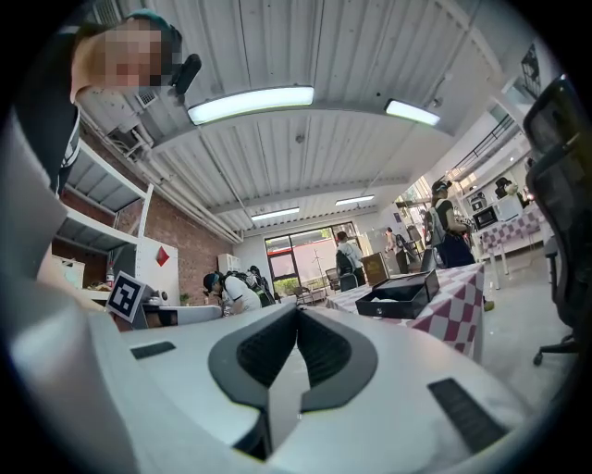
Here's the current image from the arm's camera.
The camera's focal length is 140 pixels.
<question>Find the distance between the spot at (377, 180) and the camera. Measure in feet. Digits only.</question>
<answer>11.5</answer>
<question>Is the spot at (338, 114) less than 2 feet from the camera? Return a boolean.</question>
<answer>false</answer>
<question>does the spot at (312, 263) sit closer to the lens than the spot at (411, 153) does
Return a boolean.</question>
<answer>false</answer>
<question>For the spot at (195, 280) and the spot at (226, 193), which is farther from the camera?</question>
<answer>spot at (226, 193)</answer>
<question>Tell me the distance from the camera to the spot at (185, 286). Measure in feet. Digits only.</question>
<answer>6.5</answer>
<question>How distant is the spot at (338, 114) from the spot at (411, 153), in feet? Digits only.</question>
<answer>8.2</answer>
